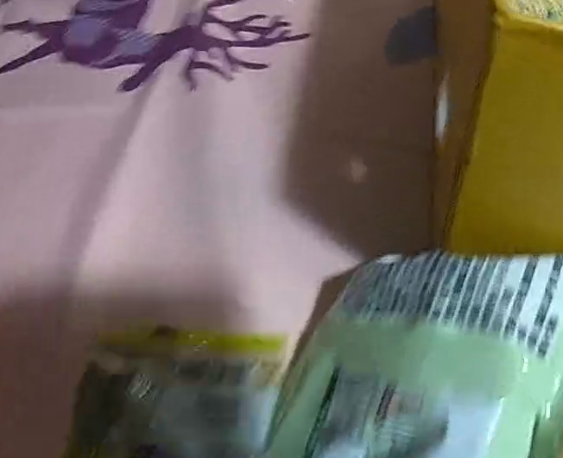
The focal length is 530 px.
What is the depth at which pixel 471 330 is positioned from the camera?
117 millimetres

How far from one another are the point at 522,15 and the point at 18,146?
0.253m

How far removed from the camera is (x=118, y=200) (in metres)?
0.222

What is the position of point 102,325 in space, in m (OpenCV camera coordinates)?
(-0.070, 0.035, 0.194)

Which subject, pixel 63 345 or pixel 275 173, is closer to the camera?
pixel 63 345

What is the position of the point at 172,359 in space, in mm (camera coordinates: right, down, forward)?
(-37, 42, 171)

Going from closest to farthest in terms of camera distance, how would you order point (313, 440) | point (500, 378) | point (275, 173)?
point (500, 378) < point (313, 440) < point (275, 173)

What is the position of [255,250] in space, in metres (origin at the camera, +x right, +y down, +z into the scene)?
(-0.010, 0.008, 0.201)

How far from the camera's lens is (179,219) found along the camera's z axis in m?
0.213

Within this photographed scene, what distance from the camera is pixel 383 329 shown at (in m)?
0.135

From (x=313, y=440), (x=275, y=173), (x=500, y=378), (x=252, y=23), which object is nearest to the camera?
(x=500, y=378)

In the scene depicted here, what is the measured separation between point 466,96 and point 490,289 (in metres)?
0.047

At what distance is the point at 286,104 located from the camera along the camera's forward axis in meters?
0.239

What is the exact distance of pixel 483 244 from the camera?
0.436 ft

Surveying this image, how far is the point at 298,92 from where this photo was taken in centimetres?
24.2

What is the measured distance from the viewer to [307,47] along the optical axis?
259mm

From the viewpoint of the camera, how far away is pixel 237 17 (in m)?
0.281

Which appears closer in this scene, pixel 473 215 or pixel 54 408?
pixel 473 215

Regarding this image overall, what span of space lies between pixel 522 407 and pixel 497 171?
0.173 ft

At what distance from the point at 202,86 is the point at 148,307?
0.113m

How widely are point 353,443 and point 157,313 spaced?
97 millimetres

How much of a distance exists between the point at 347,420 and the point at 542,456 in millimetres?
50

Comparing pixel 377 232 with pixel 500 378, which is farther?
pixel 377 232
